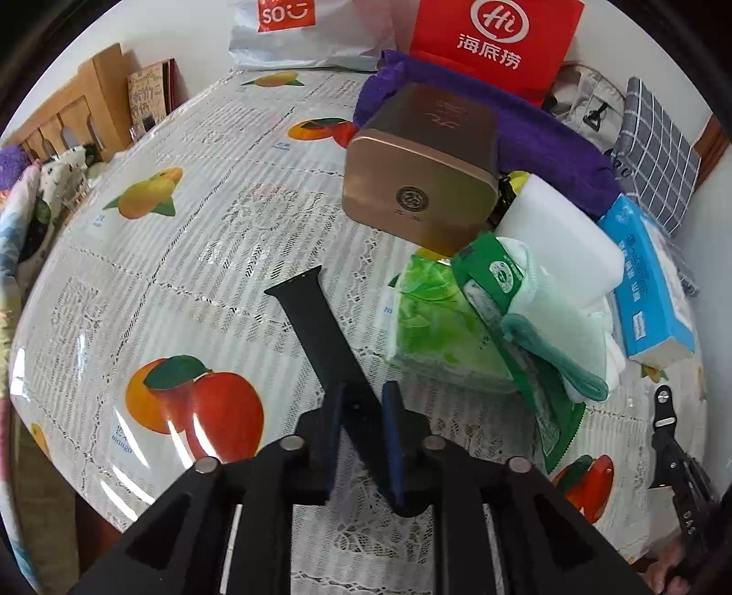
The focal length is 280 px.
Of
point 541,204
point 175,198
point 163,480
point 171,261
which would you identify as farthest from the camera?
point 175,198

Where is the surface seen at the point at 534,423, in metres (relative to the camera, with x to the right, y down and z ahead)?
(0.101, 0.062, 0.134)

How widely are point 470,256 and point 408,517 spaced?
0.13 m

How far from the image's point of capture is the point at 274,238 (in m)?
0.16

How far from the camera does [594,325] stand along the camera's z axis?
0.12 meters

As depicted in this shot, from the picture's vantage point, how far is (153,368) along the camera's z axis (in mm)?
120

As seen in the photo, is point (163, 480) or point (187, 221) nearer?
point (163, 480)

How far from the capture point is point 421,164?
0.395ft

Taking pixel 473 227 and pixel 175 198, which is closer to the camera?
pixel 473 227

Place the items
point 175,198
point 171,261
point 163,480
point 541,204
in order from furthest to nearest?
1. point 175,198
2. point 171,261
3. point 541,204
4. point 163,480

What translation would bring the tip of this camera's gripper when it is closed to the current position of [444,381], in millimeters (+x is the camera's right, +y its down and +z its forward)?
(42, -3, 5)

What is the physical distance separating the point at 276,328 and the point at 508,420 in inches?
5.28

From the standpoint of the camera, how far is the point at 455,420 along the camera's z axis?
0.429ft

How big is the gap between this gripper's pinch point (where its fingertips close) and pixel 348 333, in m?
0.03

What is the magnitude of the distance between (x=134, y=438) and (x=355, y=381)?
0.13 meters

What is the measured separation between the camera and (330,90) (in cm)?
25.3

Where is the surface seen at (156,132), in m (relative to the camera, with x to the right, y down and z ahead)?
(-0.236, -0.214, 0.204)

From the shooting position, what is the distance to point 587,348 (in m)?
0.10

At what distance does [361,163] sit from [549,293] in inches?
4.52

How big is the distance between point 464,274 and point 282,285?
92 millimetres

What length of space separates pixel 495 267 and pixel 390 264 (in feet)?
0.20

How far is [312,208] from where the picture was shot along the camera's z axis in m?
0.17

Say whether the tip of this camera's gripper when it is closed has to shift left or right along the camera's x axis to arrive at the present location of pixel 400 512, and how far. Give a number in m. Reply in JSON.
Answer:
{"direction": "right", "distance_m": 0.019}

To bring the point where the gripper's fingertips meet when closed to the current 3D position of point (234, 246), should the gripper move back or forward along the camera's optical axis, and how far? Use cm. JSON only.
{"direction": "forward", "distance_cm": 2.3}

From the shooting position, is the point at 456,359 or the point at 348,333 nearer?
the point at 456,359

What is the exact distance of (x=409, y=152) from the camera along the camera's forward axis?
0.383ft

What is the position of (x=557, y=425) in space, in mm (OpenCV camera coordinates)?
(97, 53, 107)
